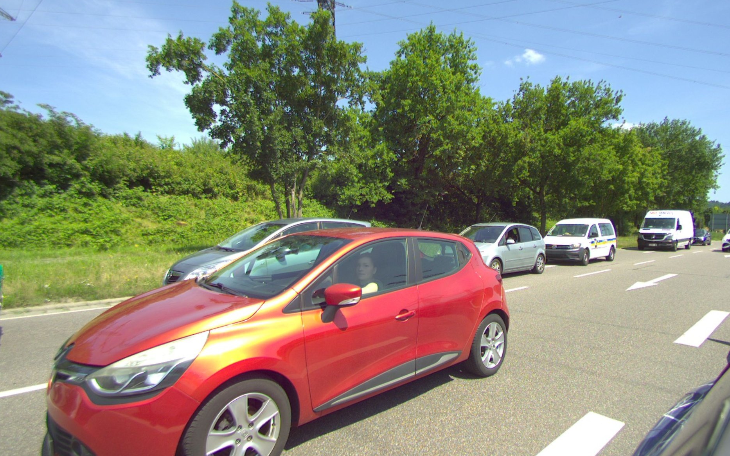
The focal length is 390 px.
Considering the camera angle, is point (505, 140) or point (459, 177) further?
point (459, 177)

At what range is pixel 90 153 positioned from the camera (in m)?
17.1

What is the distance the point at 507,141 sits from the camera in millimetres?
25808

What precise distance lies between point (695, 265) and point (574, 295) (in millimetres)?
10011

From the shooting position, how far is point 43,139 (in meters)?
16.5

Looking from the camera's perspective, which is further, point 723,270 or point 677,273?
point 723,270

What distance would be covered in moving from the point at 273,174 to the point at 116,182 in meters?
11.3

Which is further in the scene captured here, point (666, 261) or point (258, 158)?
point (666, 261)

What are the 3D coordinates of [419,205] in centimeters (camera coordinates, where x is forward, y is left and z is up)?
(2822, -396, 154)

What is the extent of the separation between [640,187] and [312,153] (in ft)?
101

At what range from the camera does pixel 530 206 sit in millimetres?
42644

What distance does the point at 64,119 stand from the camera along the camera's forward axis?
16636 millimetres

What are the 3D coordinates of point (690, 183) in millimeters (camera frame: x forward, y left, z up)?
(51150, -42801, 5647)

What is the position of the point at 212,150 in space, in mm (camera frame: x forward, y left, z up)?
(25716, 10163, 4963)

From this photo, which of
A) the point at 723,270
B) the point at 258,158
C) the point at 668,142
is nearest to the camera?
the point at 258,158

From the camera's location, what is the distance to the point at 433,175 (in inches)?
1182

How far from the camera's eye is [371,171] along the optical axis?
25.2m

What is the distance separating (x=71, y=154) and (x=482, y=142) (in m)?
22.4

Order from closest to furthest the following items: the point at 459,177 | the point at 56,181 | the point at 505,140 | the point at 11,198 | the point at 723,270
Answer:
1. the point at 723,270
2. the point at 11,198
3. the point at 56,181
4. the point at 505,140
5. the point at 459,177

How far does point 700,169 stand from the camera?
42.6 m

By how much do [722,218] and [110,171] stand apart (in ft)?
336

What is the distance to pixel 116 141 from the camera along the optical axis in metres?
21.7

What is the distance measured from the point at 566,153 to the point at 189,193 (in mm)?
21234
